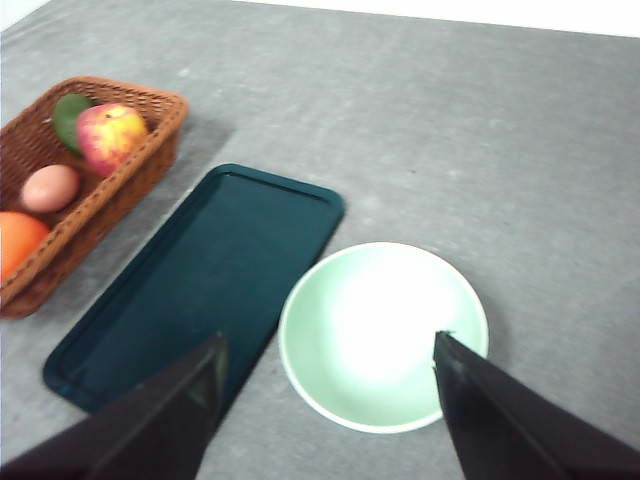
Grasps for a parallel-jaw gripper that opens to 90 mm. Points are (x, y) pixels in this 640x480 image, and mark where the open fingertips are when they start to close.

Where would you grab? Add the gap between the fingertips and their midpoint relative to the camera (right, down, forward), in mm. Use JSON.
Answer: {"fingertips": [[305, 265], [364, 304]], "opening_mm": 62, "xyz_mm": [4, 36, 362]}

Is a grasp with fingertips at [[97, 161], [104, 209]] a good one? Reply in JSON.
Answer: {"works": false, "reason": "misses"}

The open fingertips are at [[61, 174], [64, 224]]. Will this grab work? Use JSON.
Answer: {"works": true}

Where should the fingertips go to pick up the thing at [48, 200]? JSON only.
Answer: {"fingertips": [[25, 221], [92, 178]]}

